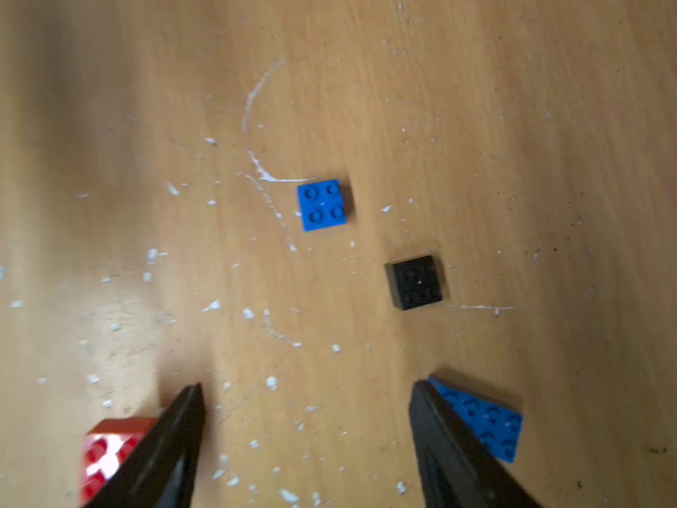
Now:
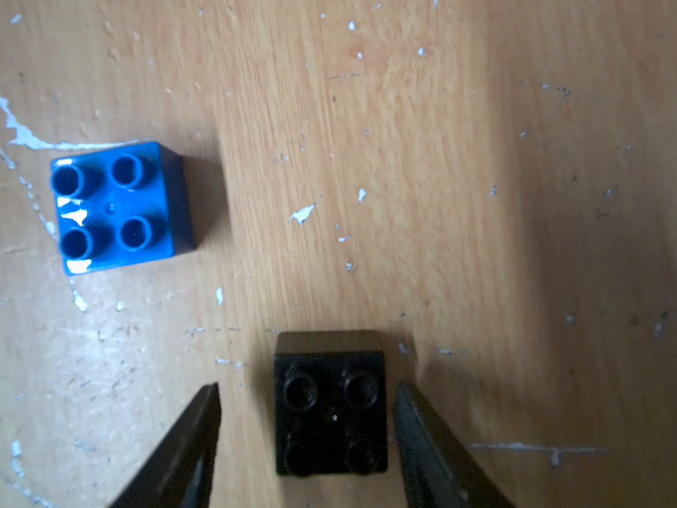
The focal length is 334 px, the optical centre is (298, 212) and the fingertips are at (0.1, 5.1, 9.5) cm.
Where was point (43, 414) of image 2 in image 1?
[278, 296]
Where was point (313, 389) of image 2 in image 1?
[411, 272]
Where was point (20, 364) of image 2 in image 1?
[268, 274]
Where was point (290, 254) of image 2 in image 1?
[381, 226]
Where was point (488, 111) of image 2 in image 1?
[461, 165]
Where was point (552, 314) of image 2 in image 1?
[492, 250]
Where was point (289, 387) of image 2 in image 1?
[402, 272]
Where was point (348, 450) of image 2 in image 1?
[422, 294]
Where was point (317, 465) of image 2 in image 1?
[415, 302]
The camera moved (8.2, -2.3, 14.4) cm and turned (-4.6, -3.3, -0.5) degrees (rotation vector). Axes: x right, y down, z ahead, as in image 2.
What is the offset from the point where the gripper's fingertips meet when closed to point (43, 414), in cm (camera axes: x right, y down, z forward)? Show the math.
Same point in image 1: (278, 296)
Lens distortion: small
Without the rotation = (278, 296) rotated by (4.6, 3.3, 0.5) degrees = (297, 268)
Disparity in x = 297 - 43 = 254 px
Pixels from centre = 297 - 298 = -1 px
Depth = (focal length · move right - pixels from centre · move ahead) / disparity = (334 · 8.2 - (-1) · 14.4) / 254 = (2738.8 - (-14.4)) / 254 = 2753.2 / 254 = 10.8 cm
Right of the camera ≈ -8.3 cm
Down from the camera ≈ 6.1 cm
Offset = (right, down, depth) - fingertips = (-8.3, 6.1, 10.8) - (0.1, 5.1, 9.5) = (-8.4, 1.0, 1.3) cm
Between the fingers? no
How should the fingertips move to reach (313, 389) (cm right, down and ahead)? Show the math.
Same point in image 1: (411, 272)
Lens distortion: small
Without the rotation = (411, 272) rotated by (4.6, 3.3, 0.5) degrees = (431, 247)
Disparity in y = 247 - 389 = -142 px
Pixels from centre = 247 - 212 = 35 px
Depth = (focal length · move down - pixels from centre · move ahead) / disparity = (334 · (-2.3) - 35 · 14.4) / (-142) = (-768.2 - 504) / (-142) = -1272.2 / (-142) = 9.0 cm
Right of the camera ≈ 0.4 cm
Down from the camera ≈ 4.4 cm
Offset = (right, down, depth) - fingertips = (0.4, 4.4, 9.0) - (0.1, 5.1, 9.5) = (0.3, -0.7, -0.5) cm
Between the fingers? yes
